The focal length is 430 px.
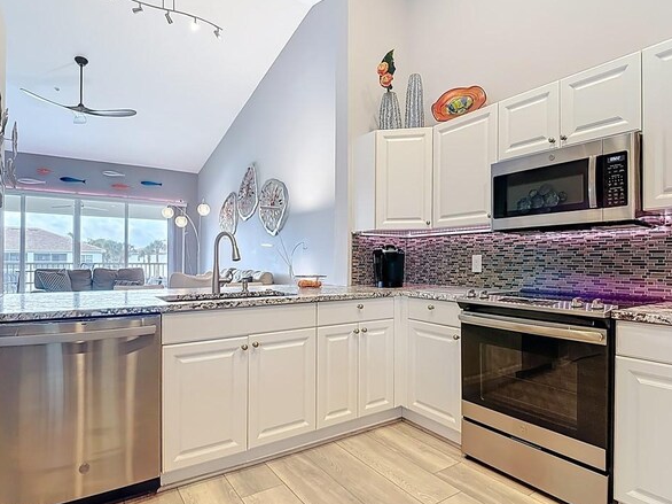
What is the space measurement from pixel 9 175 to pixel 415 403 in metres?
2.60

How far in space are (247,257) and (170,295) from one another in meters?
4.75

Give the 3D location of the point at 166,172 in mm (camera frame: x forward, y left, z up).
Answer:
(8960, 3456, 1618)

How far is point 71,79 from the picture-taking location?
584 centimetres

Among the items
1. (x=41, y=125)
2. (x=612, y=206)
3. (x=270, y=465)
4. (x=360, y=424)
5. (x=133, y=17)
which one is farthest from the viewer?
(x=41, y=125)

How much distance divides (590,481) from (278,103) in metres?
5.64

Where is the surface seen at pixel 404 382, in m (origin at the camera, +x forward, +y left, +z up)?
(2.73, -0.44, -0.83)

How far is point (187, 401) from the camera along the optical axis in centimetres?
202

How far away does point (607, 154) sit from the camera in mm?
1929

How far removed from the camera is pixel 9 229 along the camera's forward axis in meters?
7.60

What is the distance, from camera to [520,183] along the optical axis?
2310 millimetres

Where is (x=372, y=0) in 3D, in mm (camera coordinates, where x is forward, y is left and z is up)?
(3337, -280, 1933)

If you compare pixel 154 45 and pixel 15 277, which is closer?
pixel 154 45

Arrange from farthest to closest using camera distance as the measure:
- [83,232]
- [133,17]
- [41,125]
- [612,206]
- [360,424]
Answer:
1. [83,232]
2. [41,125]
3. [133,17]
4. [360,424]
5. [612,206]

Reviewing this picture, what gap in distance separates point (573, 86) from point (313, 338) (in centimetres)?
186

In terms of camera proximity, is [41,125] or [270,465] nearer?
[270,465]

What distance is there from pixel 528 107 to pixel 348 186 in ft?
4.35

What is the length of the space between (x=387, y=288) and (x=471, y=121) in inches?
47.2

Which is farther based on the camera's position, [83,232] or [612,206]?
[83,232]

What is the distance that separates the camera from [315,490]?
78.9 inches

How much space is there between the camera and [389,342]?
272cm

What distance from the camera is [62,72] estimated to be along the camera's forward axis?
5.67 m

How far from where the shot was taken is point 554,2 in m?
2.60
